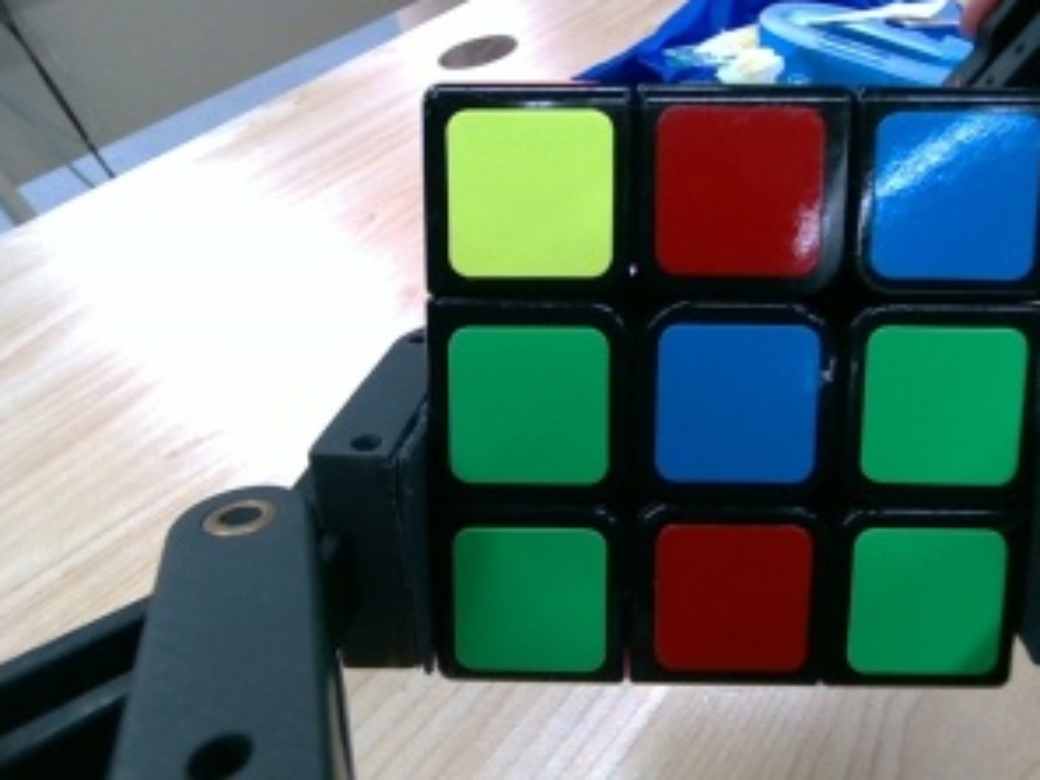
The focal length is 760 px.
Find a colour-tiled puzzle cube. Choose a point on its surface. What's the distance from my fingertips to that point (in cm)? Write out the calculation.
Where the fingertips would meet: at (690, 374), depth ~ 11.2 cm
Colour-tiled puzzle cube: at (740, 264), depth ~ 7.8 cm
Forward = object depth - fingertip depth = 7.8 - 11.2 = -3.4 cm
Right of the fingertips ~ 0.2 cm
Down from the fingertips ~ -1.2 cm
Straight-line distance = sqrt(forward**2 + right**2 + down**2) = sqrt((-3.4)**2 + 0.2**2 + (-1.2)**2) = 3.6 cm
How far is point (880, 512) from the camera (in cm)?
8.0
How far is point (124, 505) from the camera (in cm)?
22.9
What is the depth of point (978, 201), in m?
0.076
